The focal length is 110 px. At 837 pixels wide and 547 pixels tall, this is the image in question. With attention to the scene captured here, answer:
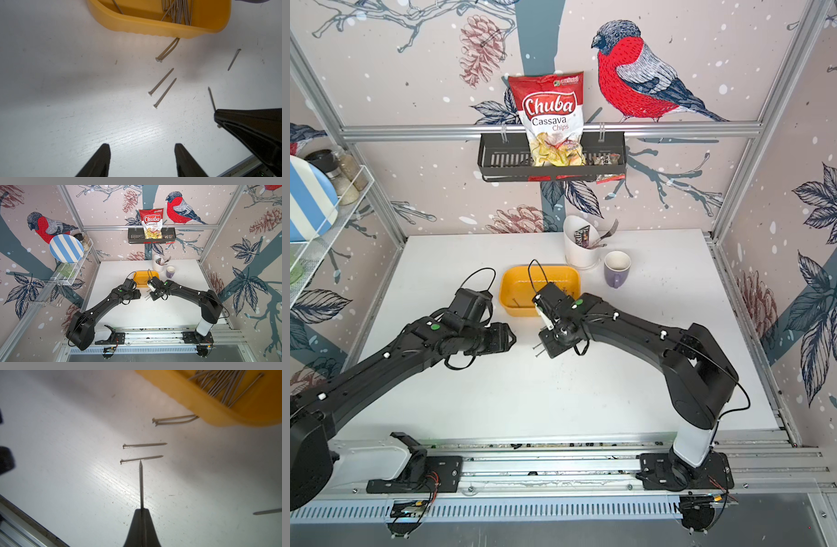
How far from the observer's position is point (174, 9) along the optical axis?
0.217 metres

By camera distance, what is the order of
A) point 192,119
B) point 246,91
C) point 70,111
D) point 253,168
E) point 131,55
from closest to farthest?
point 70,111
point 131,55
point 192,119
point 246,91
point 253,168

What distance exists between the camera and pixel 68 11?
15.9 centimetres

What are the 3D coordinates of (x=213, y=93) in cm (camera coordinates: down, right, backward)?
(1.2, 18.6, -27.7)

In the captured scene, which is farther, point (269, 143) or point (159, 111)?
point (159, 111)

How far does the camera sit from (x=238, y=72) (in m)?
0.311

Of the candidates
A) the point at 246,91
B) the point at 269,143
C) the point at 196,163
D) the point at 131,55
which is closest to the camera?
the point at 196,163

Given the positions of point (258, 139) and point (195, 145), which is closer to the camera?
point (258, 139)

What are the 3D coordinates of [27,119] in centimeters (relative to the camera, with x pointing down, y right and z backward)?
(3.8, -14.9, -15.0)

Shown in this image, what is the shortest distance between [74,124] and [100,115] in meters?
0.037

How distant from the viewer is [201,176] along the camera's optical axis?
0.062 metres

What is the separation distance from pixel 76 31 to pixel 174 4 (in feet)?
0.625

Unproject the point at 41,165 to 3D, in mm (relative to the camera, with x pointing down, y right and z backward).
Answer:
(99, -137, -159)

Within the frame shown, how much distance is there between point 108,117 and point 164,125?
0.374 feet

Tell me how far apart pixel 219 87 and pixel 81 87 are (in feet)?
1.040

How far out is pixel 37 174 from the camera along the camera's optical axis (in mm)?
158

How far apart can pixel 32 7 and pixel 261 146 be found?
299 millimetres

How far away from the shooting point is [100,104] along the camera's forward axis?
0.595 feet

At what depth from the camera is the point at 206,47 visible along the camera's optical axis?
260mm

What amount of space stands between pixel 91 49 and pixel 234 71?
0.363 m

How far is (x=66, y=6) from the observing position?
0.158 metres

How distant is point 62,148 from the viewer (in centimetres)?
16.6

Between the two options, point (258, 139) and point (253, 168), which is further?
point (253, 168)
